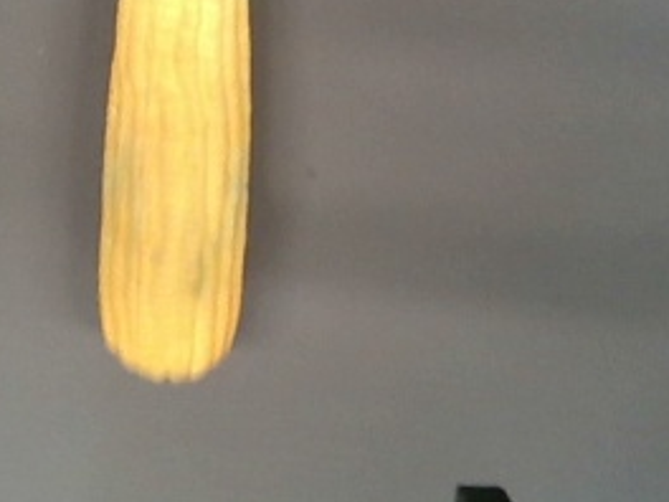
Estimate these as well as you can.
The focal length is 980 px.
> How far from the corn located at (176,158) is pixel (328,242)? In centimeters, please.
8.6 centimetres
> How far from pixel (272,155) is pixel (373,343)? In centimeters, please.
9.0 centimetres
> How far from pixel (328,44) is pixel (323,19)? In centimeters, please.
0.9 centimetres
